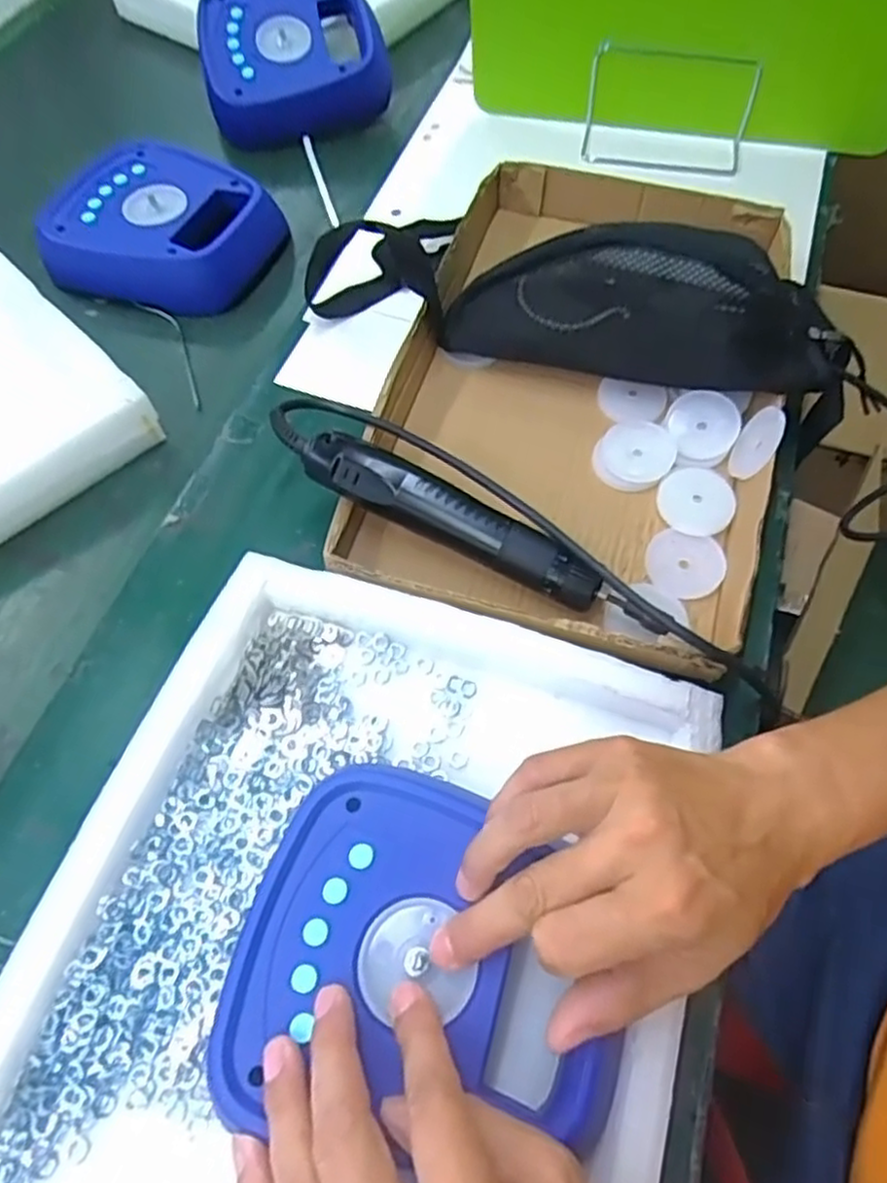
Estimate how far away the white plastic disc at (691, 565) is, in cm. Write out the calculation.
Opposite edges: (645, 564), (727, 564)
Physical size ≈ 5.4 cm
Size in the image = 727 - 645 = 82 px
Focal length ≈ 720 px
Depth = focal length × physical size / size in the image = 720 × 5.4 / 82 = 47.4 cm
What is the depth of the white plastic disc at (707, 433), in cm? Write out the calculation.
Opposite edges: (664, 422), (742, 422)
Physical size ≈ 5.6 cm
Size in the image = 742 - 664 = 78 px
Depth = focal length × physical size / size in the image = 720 × 5.6 / 78 = 51.7 cm
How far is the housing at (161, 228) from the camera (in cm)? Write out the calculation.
Opposite edges: (48, 201), (281, 254)
Physical size ≈ 20.1 cm
Size in the image = √((281 - 48)² + (254 - 201)²) = 239 px
Depth = focal length × physical size / size in the image = 720 × 20.1 / 239 = 60.6 cm
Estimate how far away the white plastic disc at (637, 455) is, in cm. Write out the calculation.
Opposite edges: (596, 450), (677, 450)
Physical size ≈ 5.7 cm
Size in the image = 677 - 596 = 81 px
Depth = focal length × physical size / size in the image = 720 × 5.7 / 81 = 50.7 cm
